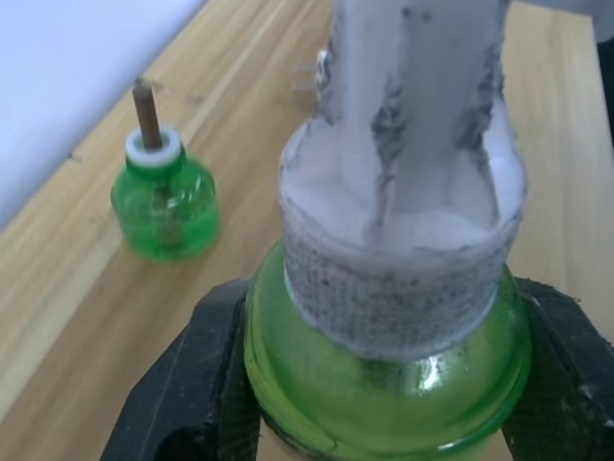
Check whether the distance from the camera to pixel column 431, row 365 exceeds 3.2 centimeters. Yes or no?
Yes.
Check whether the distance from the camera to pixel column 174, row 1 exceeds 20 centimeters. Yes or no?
Yes.
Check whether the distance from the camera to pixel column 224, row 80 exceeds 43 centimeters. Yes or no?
No.
